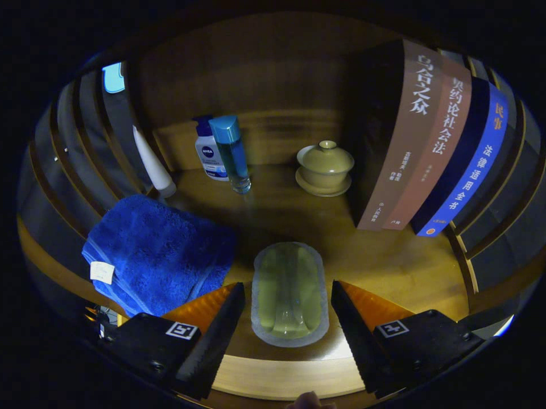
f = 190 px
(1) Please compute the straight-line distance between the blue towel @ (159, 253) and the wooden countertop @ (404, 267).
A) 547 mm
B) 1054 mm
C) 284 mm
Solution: C
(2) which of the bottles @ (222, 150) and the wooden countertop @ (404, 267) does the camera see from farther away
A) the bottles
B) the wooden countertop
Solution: A
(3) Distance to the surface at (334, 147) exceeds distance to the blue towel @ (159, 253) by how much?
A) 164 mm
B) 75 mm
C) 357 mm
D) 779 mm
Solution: B
